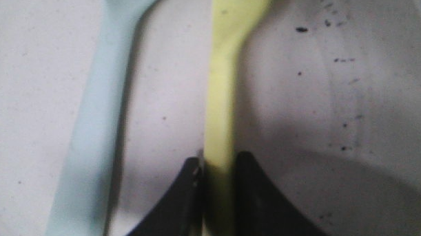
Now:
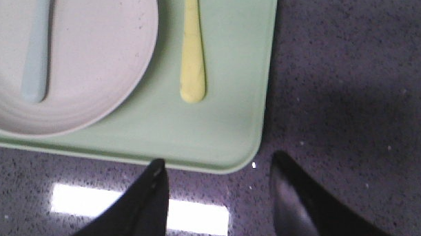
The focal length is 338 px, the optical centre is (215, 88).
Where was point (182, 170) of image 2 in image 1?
out of view
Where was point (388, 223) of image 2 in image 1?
out of view
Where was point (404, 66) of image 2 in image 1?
out of view
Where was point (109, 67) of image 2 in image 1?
hidden
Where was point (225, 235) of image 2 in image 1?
out of view
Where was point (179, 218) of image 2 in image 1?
out of view
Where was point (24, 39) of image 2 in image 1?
[59, 122]
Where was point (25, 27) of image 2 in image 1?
[65, 92]
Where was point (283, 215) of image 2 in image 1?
on the gripper
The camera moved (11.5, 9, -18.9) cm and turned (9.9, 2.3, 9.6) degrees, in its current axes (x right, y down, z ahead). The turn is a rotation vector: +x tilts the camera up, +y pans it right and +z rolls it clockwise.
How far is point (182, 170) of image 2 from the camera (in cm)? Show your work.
Match in image 1: out of view, so can't triangulate
Depth by eye ≈ 29.8 cm
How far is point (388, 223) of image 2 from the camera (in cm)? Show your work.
Match in image 1: out of view, so can't triangulate
Depth by eye ≈ 28.3 cm
